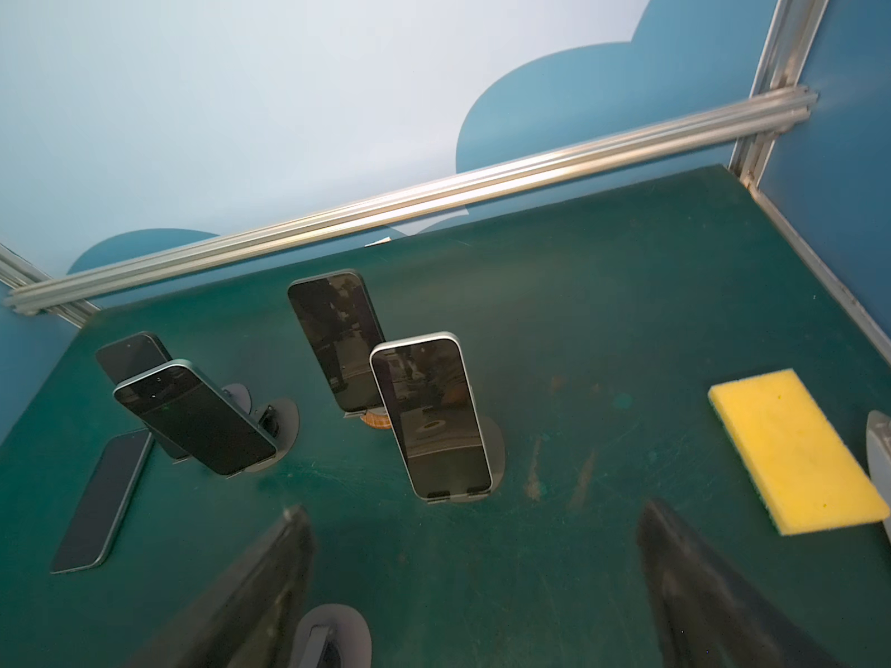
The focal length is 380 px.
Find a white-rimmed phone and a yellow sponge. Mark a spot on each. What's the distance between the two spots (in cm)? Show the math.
White-rimmed phone: at (418, 366), depth ≈ 28.6 cm
Yellow sponge: at (816, 490), depth ≈ 28.7 cm
Difference in the image plane ≈ 31.6 cm
Depth difference = 28.7 - 28.6 = 0.1 cm
Distance = sqrt(difference in the image plane^2 + depth difference^2) = sqrt(31.6^2 + 0.1^2) = 31.6 cm
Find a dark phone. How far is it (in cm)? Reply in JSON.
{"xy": [109, 490], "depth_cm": 46.2}
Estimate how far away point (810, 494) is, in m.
0.29
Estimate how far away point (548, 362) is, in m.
0.43
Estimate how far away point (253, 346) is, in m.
0.56
